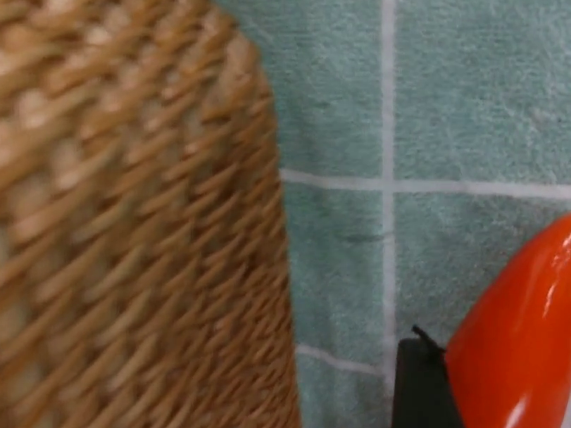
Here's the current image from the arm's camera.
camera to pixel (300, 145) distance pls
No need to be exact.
0.14 metres.
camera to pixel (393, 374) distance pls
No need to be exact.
0.15 metres.
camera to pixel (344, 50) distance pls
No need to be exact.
0.13 metres.
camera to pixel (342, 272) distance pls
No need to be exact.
0.15 metres.
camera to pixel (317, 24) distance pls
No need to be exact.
0.13 metres.
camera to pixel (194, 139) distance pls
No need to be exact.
0.10 metres.
